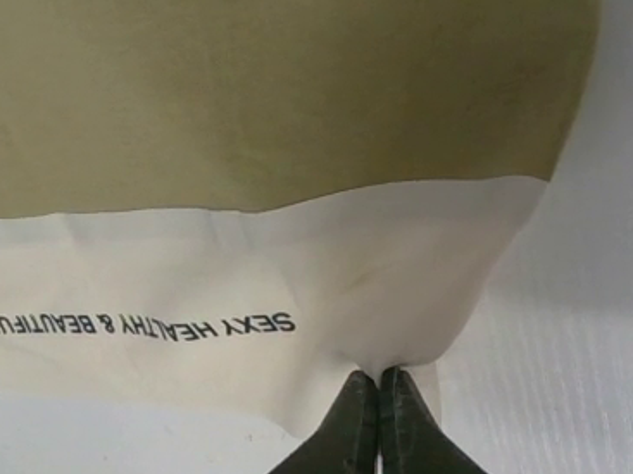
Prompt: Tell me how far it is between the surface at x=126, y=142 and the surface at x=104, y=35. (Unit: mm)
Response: 26 mm.

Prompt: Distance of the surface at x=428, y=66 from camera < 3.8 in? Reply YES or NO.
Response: NO.

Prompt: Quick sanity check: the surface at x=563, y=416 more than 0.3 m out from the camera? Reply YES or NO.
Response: NO.

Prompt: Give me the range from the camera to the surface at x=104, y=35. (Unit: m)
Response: 0.170 m.

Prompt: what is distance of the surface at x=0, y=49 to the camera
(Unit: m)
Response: 0.190 m.

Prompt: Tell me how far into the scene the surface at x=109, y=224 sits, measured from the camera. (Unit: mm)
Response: 203 mm.

